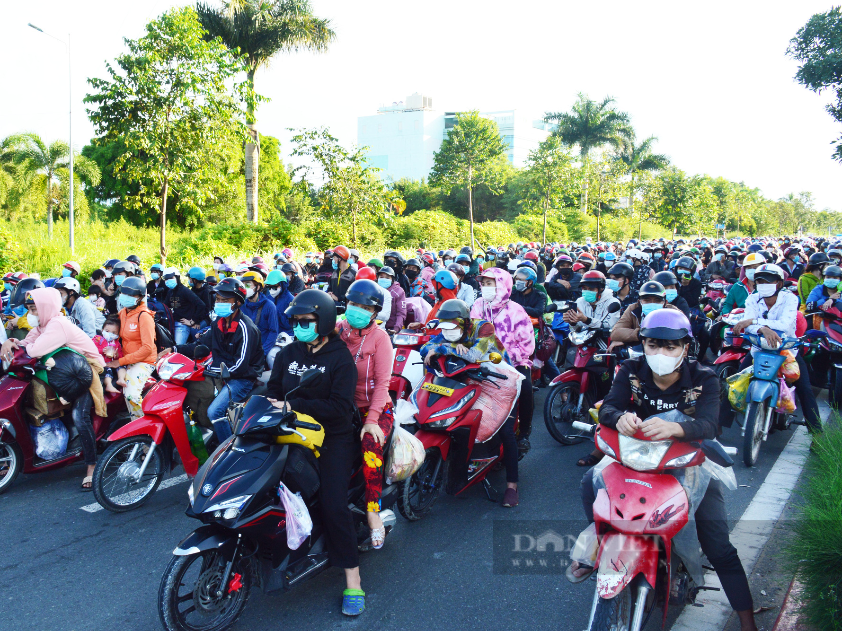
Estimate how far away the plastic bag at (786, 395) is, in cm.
603.1
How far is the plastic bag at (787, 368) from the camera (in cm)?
600.0
